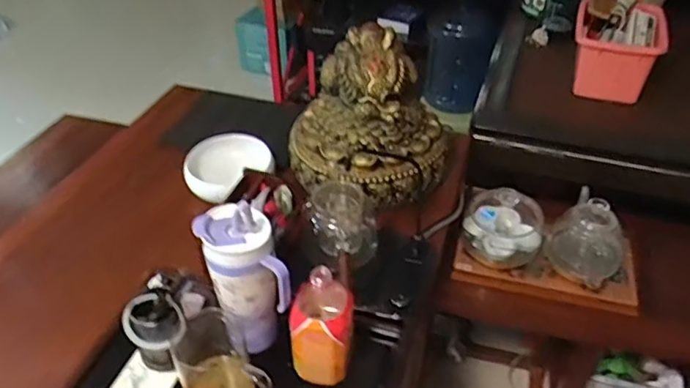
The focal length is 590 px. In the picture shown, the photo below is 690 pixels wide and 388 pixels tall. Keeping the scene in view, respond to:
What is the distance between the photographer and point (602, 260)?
119.8cm

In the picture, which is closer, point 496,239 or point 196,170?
point 496,239

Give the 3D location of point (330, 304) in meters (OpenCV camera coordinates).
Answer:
(-0.022, 0.174, 0.919)

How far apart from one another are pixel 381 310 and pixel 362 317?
0.143 feet

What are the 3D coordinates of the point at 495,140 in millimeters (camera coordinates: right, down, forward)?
(408, -146, 1591)

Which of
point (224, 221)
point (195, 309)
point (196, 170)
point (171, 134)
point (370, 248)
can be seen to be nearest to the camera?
point (224, 221)

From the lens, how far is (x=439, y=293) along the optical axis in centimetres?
130.1

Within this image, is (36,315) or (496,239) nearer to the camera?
(496,239)

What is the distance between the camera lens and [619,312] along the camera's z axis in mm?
1198

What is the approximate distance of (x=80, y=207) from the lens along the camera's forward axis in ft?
5.43

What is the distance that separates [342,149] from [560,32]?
4.280 feet

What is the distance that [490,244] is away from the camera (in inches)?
49.16

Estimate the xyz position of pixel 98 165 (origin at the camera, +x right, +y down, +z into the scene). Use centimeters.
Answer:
(-68.9, -7.9, 164.3)

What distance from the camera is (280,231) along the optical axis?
1.08m

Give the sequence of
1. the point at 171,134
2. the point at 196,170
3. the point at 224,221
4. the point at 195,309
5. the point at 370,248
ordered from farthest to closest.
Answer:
1. the point at 171,134
2. the point at 196,170
3. the point at 370,248
4. the point at 195,309
5. the point at 224,221

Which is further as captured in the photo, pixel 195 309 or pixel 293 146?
pixel 293 146

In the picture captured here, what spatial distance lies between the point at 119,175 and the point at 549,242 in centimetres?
115.2

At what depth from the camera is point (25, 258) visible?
1.64m

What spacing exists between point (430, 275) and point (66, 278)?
1.05m

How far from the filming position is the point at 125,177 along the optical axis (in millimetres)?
1652

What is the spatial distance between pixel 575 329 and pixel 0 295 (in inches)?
58.30

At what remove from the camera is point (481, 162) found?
1.68m

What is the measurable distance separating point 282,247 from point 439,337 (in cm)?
96.8
